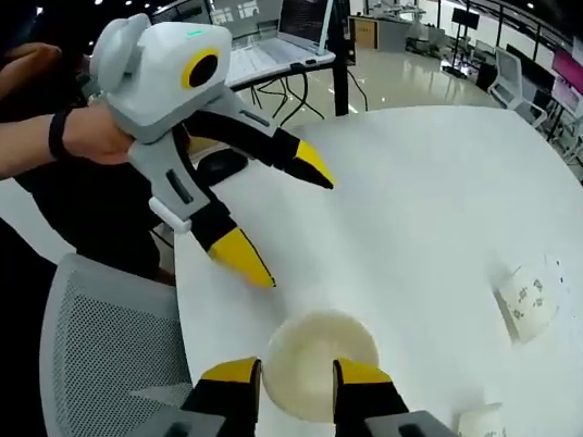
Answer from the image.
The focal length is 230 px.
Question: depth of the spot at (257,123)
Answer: Somewhere near 168 mm.

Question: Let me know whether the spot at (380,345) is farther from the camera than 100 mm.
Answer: yes

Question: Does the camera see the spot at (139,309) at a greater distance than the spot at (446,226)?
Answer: no

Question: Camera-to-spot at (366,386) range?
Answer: It's about 68 mm away.

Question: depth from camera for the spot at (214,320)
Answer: Roughly 243 mm from the viewpoint.

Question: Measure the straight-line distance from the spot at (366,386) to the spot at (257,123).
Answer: 182 mm or so.

